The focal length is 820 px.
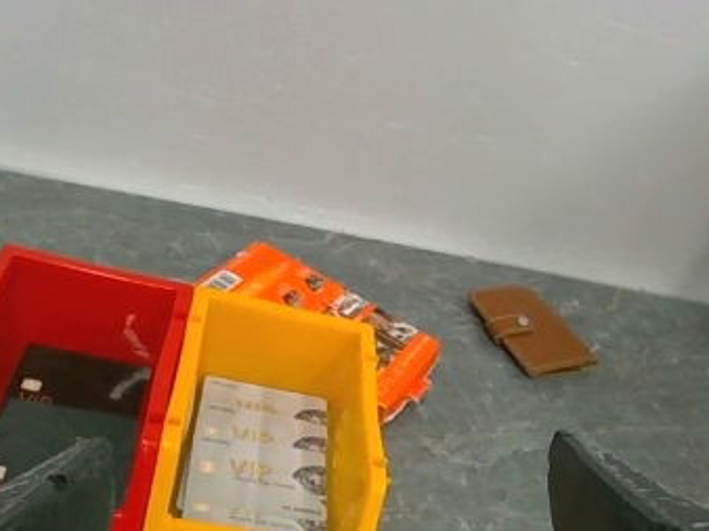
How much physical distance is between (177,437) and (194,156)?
38.9 cm

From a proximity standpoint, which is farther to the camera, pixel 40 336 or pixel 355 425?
pixel 40 336

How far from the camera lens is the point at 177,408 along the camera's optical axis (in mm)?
436

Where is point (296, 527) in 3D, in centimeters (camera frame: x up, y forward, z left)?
(-15.4, 47.1, 3.4)

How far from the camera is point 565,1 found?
0.717 meters

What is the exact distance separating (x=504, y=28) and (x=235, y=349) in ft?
1.229

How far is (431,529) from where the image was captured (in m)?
0.515

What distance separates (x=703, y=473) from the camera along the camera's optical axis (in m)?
0.641

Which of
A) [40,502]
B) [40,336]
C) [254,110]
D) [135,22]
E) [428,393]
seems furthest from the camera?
[254,110]

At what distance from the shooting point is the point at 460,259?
0.802 metres

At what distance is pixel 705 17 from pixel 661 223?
20.4cm

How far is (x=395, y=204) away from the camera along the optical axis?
0.804 metres

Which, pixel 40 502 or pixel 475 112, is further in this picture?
pixel 475 112

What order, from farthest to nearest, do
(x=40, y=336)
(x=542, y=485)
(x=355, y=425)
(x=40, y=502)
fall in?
(x=542, y=485), (x=40, y=336), (x=355, y=425), (x=40, y=502)

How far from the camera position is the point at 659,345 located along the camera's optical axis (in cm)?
77.9

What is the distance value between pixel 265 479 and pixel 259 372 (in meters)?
0.085

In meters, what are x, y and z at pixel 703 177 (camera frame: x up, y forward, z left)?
(0.085, 0.824, -0.343)

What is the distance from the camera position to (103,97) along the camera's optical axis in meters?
0.720

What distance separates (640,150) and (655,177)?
0.036 m

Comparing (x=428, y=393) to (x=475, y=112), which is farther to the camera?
(x=475, y=112)

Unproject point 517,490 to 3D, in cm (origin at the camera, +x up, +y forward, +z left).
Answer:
(-15.8, 56.6, -11.4)

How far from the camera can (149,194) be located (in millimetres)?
770

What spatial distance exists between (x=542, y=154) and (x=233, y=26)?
0.306 meters
